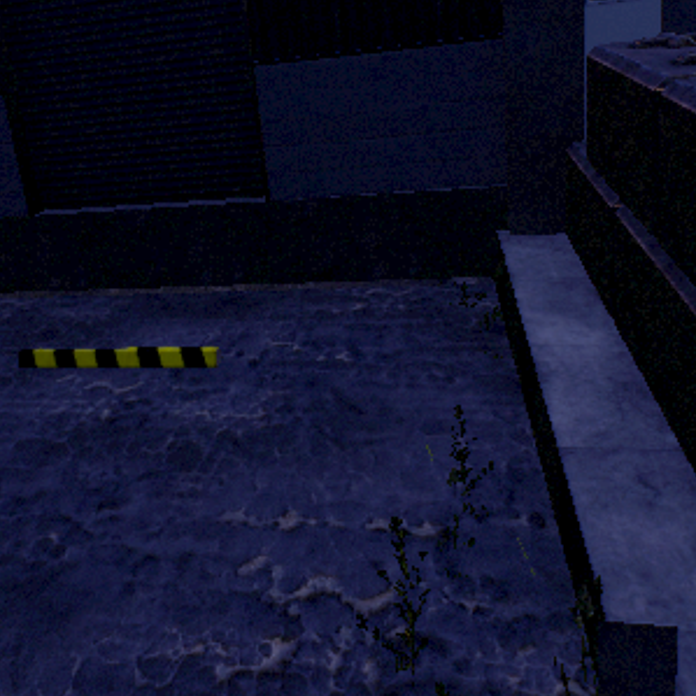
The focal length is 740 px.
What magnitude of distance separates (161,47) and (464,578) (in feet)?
19.9

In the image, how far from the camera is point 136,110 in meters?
7.98

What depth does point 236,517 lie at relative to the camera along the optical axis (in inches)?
204

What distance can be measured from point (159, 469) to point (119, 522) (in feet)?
2.14

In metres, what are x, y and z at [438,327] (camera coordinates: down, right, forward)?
(-0.27, 0.88, 7.99)

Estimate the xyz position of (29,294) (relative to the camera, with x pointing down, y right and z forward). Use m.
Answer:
(-0.77, -4.67, 10.35)

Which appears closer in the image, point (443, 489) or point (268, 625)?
point (268, 625)

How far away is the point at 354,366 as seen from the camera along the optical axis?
23.7ft

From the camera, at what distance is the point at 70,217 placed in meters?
8.46

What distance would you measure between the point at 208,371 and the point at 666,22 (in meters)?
9.97

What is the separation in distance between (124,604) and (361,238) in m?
4.86

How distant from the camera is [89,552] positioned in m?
4.88

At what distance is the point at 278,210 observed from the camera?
8193mm

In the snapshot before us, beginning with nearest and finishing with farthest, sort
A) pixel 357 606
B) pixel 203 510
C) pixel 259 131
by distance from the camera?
1. pixel 357 606
2. pixel 203 510
3. pixel 259 131

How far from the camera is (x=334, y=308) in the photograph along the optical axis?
28.4ft

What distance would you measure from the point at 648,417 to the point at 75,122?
6599 mm

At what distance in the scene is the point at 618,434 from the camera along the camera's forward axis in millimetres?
4798

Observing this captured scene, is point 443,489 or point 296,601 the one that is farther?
point 443,489

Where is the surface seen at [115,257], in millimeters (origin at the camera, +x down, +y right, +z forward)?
(-1094, -2827, 8656)

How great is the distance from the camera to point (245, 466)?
18.8ft

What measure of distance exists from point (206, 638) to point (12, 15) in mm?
6955

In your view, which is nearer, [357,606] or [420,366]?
[357,606]

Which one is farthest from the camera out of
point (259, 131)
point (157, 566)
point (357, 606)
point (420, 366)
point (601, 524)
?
point (259, 131)
